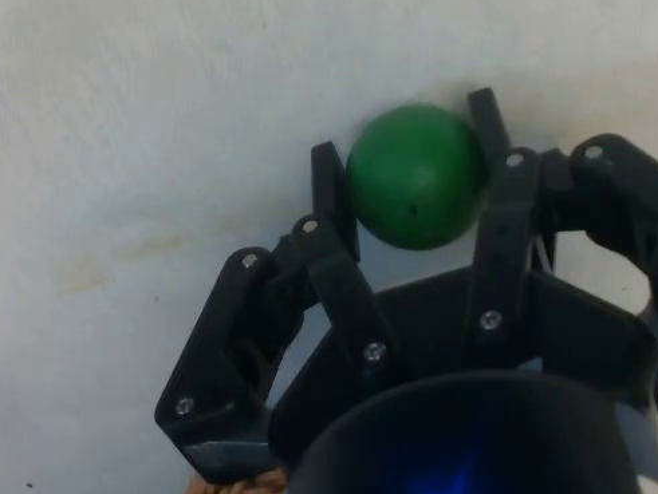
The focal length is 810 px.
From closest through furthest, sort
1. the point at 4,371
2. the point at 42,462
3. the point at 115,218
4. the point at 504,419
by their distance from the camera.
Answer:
the point at 504,419 < the point at 115,218 < the point at 4,371 < the point at 42,462

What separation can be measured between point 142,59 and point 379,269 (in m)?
0.106

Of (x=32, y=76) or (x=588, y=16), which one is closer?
(x=588, y=16)

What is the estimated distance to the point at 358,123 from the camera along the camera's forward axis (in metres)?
0.262

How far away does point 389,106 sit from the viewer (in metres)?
0.258

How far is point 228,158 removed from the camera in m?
0.274

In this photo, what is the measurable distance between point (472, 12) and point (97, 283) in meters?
0.166

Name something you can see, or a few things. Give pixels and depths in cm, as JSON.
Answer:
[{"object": "green ball", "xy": [416, 177], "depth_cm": 22.6}]

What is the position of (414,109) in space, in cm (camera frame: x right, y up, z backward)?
(2.5, 4.0, -23.6)

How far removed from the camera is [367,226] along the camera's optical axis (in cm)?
24.5

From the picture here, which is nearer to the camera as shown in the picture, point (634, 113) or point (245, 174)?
point (634, 113)

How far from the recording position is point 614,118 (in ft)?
0.826

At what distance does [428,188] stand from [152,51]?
0.101 meters

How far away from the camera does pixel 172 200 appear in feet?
0.933

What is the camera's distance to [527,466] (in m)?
0.109

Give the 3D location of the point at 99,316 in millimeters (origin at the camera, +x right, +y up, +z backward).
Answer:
(-89, -27, -313)

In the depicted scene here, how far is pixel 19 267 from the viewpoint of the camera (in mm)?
307

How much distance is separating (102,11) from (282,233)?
9.2 cm
